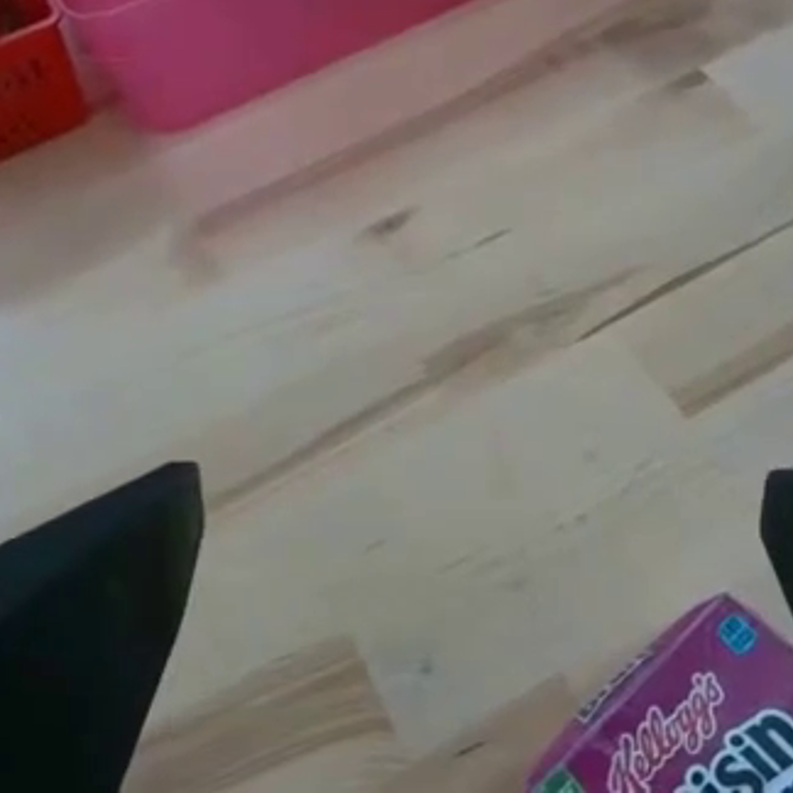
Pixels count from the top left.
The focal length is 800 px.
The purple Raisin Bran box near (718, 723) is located 11.2 centimeters from the end effector's fingertips.
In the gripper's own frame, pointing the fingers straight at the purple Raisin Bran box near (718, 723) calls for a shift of 5.9 centimeters to the right and 8.4 centimeters down.
